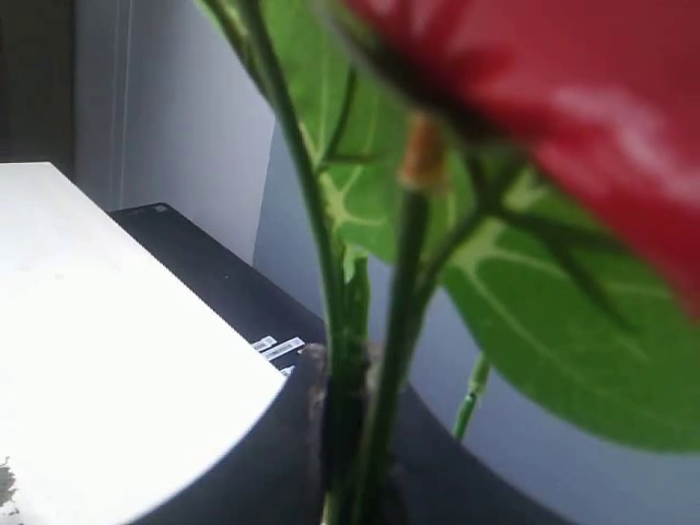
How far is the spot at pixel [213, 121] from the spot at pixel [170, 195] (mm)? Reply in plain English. A straight line from the spot at pixel [213, 121] to the spot at pixel [170, 195] would be 243 mm long.
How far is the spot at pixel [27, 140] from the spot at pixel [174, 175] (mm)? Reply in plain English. A straight line from the spot at pixel [27, 140] to the spot at pixel [174, 175] would be 599 mm long.
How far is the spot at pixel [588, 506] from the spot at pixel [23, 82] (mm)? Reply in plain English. A straight line from the spot at pixel [588, 506] to the spot at pixel [23, 82] would be 1528 mm long.
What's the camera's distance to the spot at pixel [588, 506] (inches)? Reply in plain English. The estimated depth of the spot at pixel [588, 506] from the camera is 23.2 in.
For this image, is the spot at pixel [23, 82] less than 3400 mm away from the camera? yep
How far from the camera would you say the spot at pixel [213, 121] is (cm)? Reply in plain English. Measured from the camera, the spot at pixel [213, 121] is 101.3 cm away.
